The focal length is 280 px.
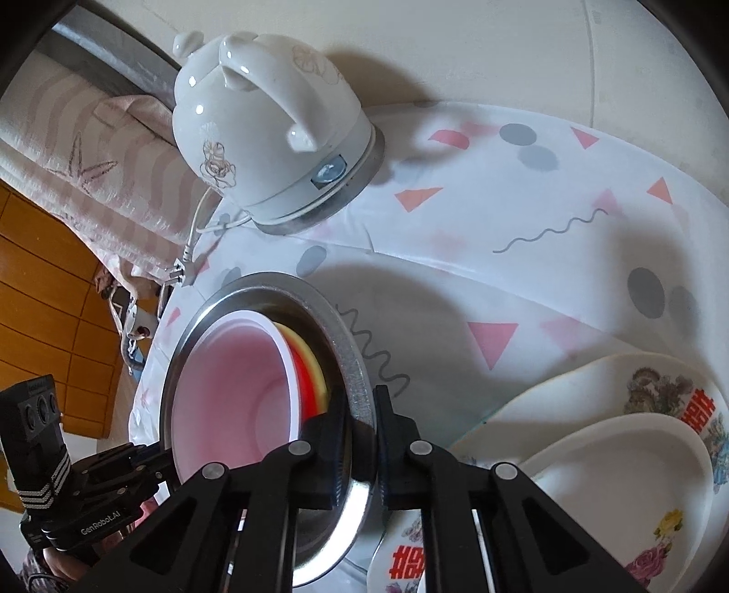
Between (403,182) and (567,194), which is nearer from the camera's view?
(567,194)

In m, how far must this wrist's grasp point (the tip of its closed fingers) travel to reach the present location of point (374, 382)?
0.02

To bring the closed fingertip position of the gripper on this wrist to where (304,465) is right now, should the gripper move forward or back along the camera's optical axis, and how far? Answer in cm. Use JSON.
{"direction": "back", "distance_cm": 5.5}

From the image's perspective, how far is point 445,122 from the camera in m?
0.19

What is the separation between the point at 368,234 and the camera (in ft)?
0.61

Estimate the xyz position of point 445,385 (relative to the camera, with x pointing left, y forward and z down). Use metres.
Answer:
(-0.043, 0.134, 0.035)

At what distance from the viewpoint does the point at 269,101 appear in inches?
5.02

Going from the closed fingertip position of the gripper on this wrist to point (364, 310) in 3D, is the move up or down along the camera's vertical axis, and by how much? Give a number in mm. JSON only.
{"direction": "up", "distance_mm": 40}

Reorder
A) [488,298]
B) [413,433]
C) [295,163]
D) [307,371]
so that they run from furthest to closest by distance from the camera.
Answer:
[295,163] → [488,298] → [307,371] → [413,433]

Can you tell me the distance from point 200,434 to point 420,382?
0.15 metres

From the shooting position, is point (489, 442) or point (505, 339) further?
point (505, 339)

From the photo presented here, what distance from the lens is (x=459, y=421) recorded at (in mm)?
125

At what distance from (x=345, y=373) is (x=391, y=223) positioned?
0.12 meters

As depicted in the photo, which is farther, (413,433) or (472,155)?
(472,155)

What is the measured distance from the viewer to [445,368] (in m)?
0.14

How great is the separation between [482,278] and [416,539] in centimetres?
13.3

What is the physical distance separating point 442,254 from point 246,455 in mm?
183

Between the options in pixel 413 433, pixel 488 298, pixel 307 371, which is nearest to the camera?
pixel 413 433

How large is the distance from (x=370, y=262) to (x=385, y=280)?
1.8 centimetres

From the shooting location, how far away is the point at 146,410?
0.27m

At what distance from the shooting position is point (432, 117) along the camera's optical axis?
200 mm

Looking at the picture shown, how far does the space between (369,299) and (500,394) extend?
9.3 centimetres

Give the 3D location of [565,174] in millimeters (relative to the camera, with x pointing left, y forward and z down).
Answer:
(-140, 133, -97)

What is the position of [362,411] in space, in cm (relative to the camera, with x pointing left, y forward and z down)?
(-0.1, 10.1, 3.5)

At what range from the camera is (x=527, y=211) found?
14.0 cm

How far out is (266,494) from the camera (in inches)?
2.35

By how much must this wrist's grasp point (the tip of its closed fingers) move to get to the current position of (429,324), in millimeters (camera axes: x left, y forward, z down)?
(-36, 19, -33)
